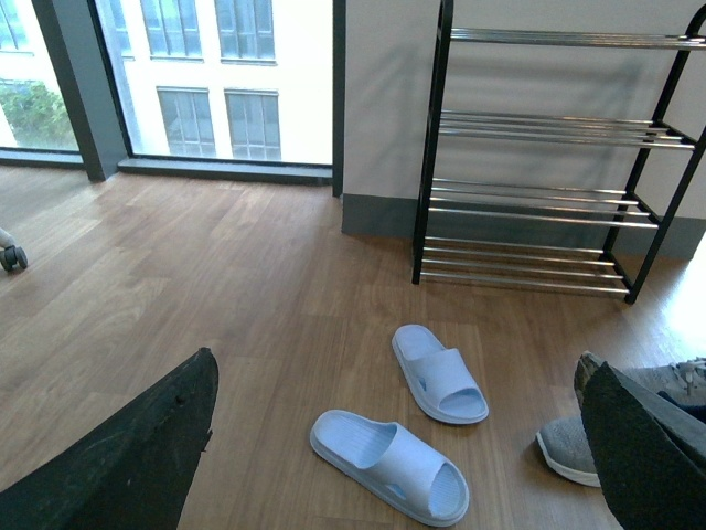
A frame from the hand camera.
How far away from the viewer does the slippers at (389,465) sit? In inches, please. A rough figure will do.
22 inches.

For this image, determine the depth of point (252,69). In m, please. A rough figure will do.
1.63 meters.

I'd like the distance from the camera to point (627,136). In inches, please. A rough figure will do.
34 inches.

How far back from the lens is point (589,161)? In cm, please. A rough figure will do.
94 centimeters.

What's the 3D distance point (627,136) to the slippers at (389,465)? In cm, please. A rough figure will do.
78 centimeters.

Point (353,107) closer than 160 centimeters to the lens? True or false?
True.

